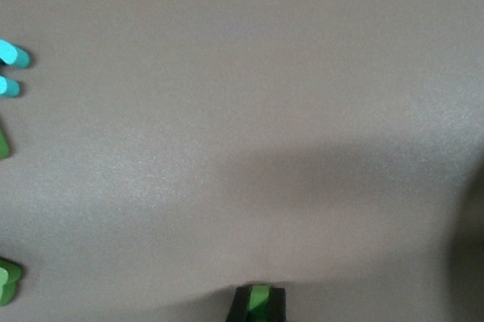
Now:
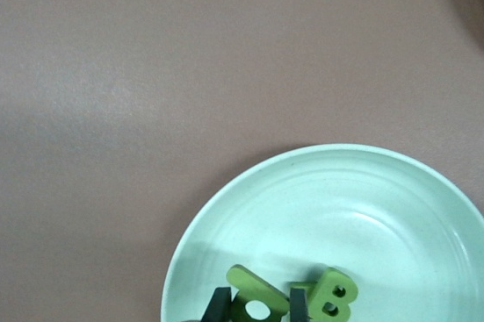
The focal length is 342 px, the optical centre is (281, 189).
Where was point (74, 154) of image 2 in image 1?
[301, 198]
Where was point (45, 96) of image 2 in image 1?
[246, 142]
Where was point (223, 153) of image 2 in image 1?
[473, 133]
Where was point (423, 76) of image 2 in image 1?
out of view
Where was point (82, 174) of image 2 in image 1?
[317, 217]
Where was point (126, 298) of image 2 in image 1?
out of view
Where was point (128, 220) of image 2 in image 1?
[389, 252]
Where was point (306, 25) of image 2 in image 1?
out of view
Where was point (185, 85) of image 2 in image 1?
[403, 68]
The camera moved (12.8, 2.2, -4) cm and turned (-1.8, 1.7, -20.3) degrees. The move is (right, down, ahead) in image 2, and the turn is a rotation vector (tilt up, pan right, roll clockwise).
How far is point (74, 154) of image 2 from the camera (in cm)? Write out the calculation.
In image 1: (301, 198)
Lens distortion: small
Without the rotation = (301, 198) rotated by (1.8, -1.7, 20.3) degrees = (289, 192)
Disparity in x = 289 - 74 = 215 px
Pixels from centre = 289 - 281 = 8 px
Depth = (focal length · move right - pixels from centre · move ahead) / disparity = (342 · 12.8 - 8 · (-4)) / 215 = (4377.6 - (-32)) / 215 = 4409.6 / 215 = 20.5 cm
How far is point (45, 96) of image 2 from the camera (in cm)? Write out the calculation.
In image 1: (246, 142)
Lens distortion: small
Without the rotation = (246, 142) rotated by (1.8, -1.7, 20.3) degrees = (256, 120)
Disparity in x = 256 - 45 = 211 px
Pixels from centre = 256 - 281 = -25 px
Depth = (focal length · move right - pixels from centre · move ahead) / disparity = (342 · 12.8 - (-25) · (-4)) / 211 = (4377.6 - 100) / 211 = 4277.6 / 211 = 20.3 cm
